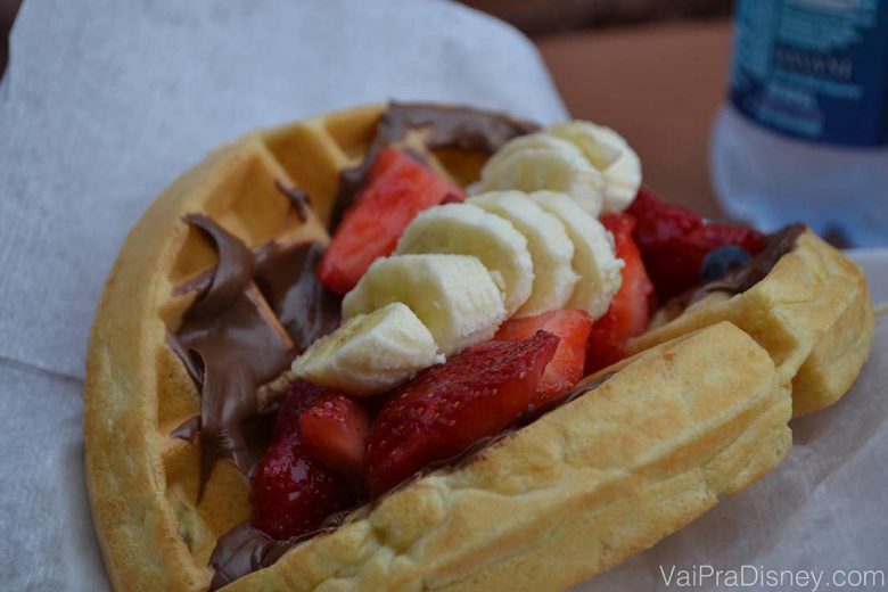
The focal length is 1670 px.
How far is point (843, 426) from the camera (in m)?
0.371
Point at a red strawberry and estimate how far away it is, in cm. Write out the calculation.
Location: (453, 407)
Edge pixels: (367, 466), (556, 338)
Size in the image = √((556 − 367)² + (466 − 338)²) = 228 px
Real size ≈ 4.5 cm
Depth = focal length × real size / size in the image = 1670 × 4.5 / 228 = 33.0 cm
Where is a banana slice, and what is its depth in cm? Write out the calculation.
Location: (434, 296)
Edge pixels: (359, 281), (504, 311)
Size in the image = √((504 − 359)² + (311 − 281)²) = 148 px
Real size ≈ 3.2 cm
Depth = focal length × real size / size in the image = 1670 × 3.2 / 148 = 36.1 cm
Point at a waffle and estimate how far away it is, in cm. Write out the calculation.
Location: (449, 510)
Edge pixels: (90, 373), (784, 442)
Size in the image = √((784 − 90)² + (442 − 373)²) = 697 px
Real size ≈ 14.1 cm
Depth = focal length × real size / size in the image = 1670 × 14.1 / 697 = 33.8 cm
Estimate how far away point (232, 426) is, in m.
0.368
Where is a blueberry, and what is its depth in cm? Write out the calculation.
Location: (723, 261)
Edge pixels: (700, 272), (747, 251)
Size in the image = √((747 − 700)² + (272 − 251)²) = 51 px
Real size ≈ 1.2 cm
Depth = focal length × real size / size in the image = 1670 × 1.2 / 51 = 39.3 cm
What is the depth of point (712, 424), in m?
0.329
